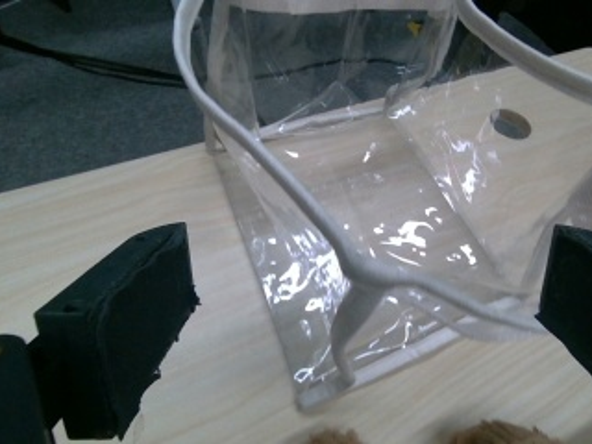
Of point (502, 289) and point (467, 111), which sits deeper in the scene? point (467, 111)
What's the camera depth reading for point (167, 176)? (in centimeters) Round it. 37
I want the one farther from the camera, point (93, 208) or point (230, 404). point (93, 208)
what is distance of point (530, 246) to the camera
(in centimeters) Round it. 35
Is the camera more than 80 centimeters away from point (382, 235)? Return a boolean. false
